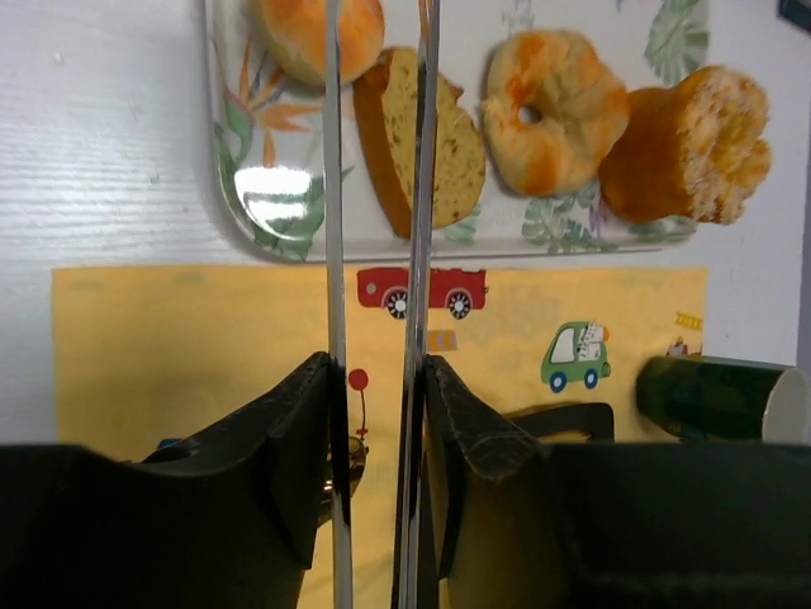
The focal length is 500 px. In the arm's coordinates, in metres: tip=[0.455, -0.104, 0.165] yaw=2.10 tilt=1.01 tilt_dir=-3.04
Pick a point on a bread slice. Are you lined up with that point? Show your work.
Bread slice: at (384, 91)
Going straight down, the gripper lands at: (243, 339)
Gap right in the image ≈ 0.064 m
Gap up in the image ≈ 0.135 m
Image right, in the arm's axes = (cos(yaw), sin(yaw)) = (cos(2.10), sin(2.10)) = (-0.505, 0.863)
Image up, in the arm's axes = (-sin(yaw), cos(yaw)) = (-0.863, -0.505)
Move = gap right * image right + gap up * image up = 0.064 * (-0.505, 0.863) + 0.135 * (-0.863, -0.505) = (-0.149, -0.013) m
New position = tip + move = (0.455, -0.104) + (-0.149, -0.013) = (0.306, -0.117) m
Length of the move = sqrt((-0.149)^2 + (-0.013)^2) = 0.150 m
Lined up (within 0.02 m)? 0.150 >= 0.02, so no
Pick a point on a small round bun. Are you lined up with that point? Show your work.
Small round bun: at (292, 24)
Going straight down, the gripper lands at: (243, 339)
Gap right in the image ≈ 0.009 m
Gap up in the image ≈ 0.151 m
Image right, in the arm's axes = (cos(yaw), sin(yaw)) = (cos(2.10), sin(2.10)) = (-0.505, 0.863)
Image up, in the arm's axes = (-sin(yaw), cos(yaw)) = (-0.863, -0.505)
Move = gap right * image right + gap up * image up = 0.009 * (-0.505, 0.863) + 0.151 * (-0.863, -0.505) = (-0.135, -0.068) m
New position = tip + move = (0.455, -0.104) + (-0.135, -0.068) = (0.320, -0.172) m
Length of the move = sqrt((-0.135)^2 + (-0.068)^2) = 0.151 m
Lined up (within 0.02 m)? 0.151 >= 0.02, so no
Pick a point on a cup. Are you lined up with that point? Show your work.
Cup: at (700, 399)
Going straight down, the gripper lands at: (243, 339)
Gap right in the image ≈ 0.359 m
Gap up in the image ≈ -0.057 m
Image right, in the arm's axes = (cos(yaw), sin(yaw)) = (cos(2.10), sin(2.10)) = (-0.505, 0.863)
Image up, in the arm's axes = (-sin(yaw), cos(yaw)) = (-0.863, -0.505)
Move = gap right * image right + gap up * image up = 0.359 * (-0.505, 0.863) + (-0.057) * (-0.863, -0.505) = (-0.132, 0.339) m
New position = tip + move = (0.455, -0.104) + (-0.132, 0.339) = (0.323, 0.235) m
Length of the move = sqrt((-0.132)^2 + 0.339^2) = 0.364 m
Lined up (within 0.02 m)? 0.364 >= 0.02, so no
